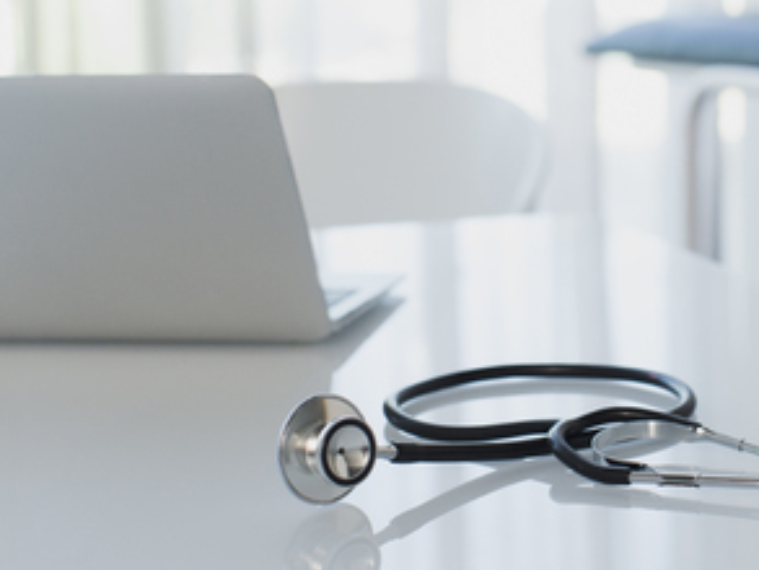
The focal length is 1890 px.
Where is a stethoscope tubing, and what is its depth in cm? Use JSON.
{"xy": [509, 431], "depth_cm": 84.6}
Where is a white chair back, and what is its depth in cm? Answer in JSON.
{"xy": [410, 151], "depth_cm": 233.1}
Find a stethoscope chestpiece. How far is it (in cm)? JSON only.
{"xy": [325, 449], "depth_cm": 77.2}
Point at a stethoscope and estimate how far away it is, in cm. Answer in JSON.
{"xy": [610, 431], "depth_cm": 85.3}
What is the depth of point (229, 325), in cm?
103.7
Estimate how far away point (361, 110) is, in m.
2.312
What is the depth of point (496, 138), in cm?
234.6
